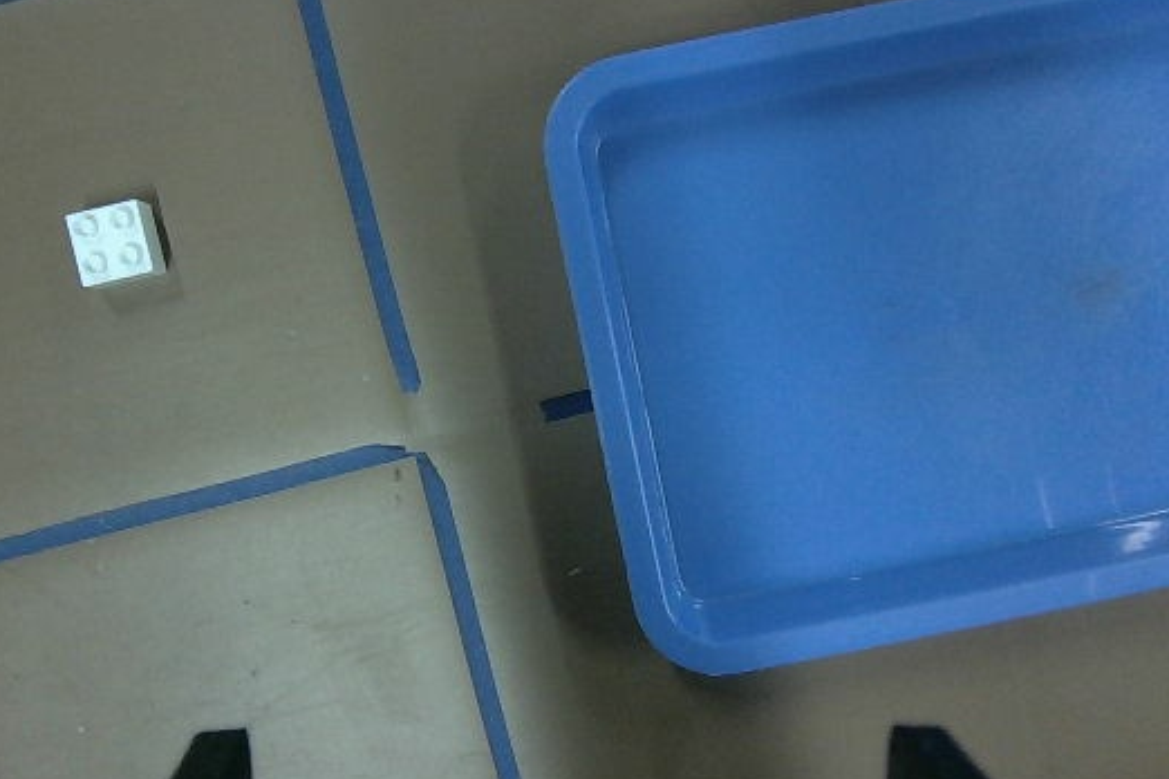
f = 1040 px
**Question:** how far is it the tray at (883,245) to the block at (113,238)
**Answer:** It's about 0.339 meters.

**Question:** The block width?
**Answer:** Something like 0.037 meters.

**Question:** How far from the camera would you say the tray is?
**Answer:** I'd say 0.463 meters.

